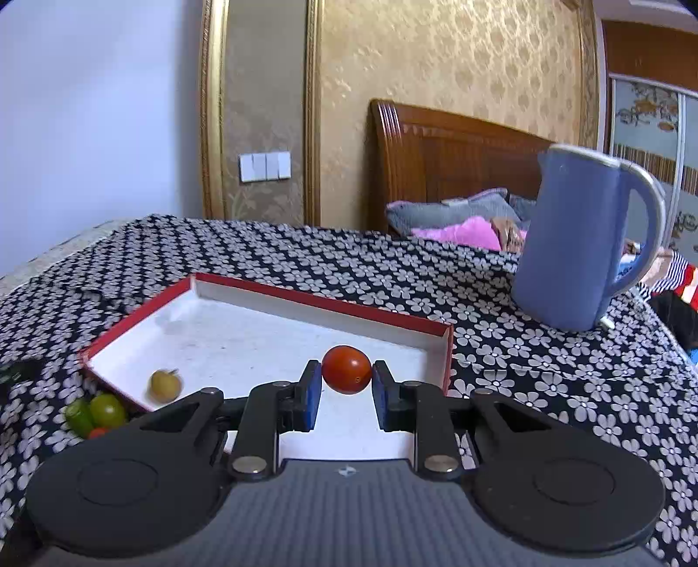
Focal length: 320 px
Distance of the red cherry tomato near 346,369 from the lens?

Its depth is about 12.5 centimeters.

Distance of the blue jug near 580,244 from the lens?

Its depth is about 32.0 centimeters.

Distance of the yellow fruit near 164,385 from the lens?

Its depth is about 23.2 centimeters.

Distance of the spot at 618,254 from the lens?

Its depth is about 30.6 centimeters.

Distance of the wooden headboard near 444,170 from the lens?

Its depth is about 126.8 centimeters.

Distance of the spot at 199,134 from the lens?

Its depth is about 86.0 centimeters.

